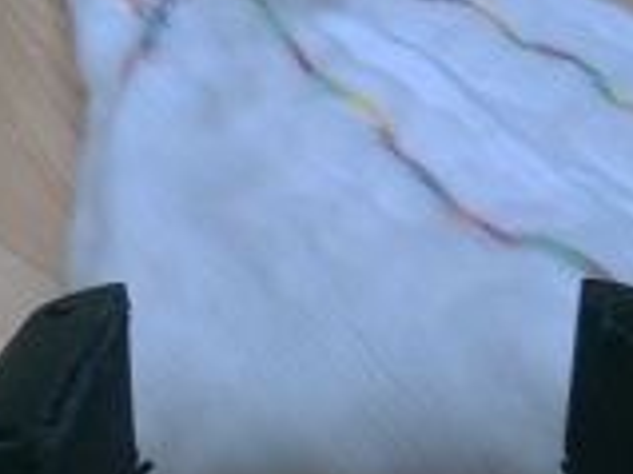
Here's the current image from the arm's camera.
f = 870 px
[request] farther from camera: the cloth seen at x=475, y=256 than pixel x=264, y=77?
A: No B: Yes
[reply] A
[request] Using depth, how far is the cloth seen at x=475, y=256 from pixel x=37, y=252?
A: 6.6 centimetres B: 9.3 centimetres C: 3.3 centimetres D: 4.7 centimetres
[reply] B
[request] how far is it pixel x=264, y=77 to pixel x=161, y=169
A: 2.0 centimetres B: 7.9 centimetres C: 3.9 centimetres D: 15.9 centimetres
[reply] C
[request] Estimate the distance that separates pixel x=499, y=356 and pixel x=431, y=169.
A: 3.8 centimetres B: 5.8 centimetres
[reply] B
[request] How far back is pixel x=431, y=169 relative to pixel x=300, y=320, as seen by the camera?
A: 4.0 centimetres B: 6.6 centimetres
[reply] A
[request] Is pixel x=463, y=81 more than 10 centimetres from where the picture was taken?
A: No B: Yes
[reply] B
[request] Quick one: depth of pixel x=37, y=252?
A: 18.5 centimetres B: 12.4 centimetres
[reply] A
